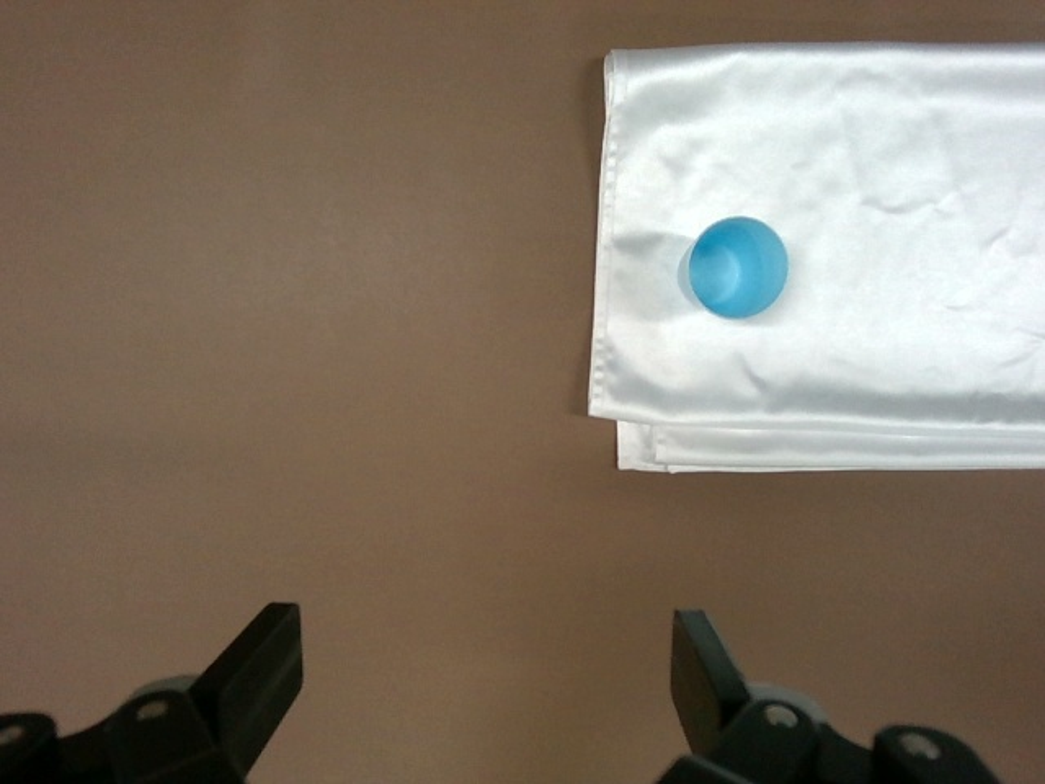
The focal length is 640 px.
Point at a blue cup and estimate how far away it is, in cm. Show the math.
Position in the image: (738, 267)
Endpoints: (707, 308), (768, 227)
Span in the image = √((768 - 707)² + (308 - 227)²) = 101 px
True span ≈ 7.6 cm
Distance from the camera = focal length · true span / span in the image = 640 · 7.6 / 101 = 48.2 cm
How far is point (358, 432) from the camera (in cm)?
57.8
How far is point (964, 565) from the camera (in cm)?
58.4
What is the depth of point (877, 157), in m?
0.533
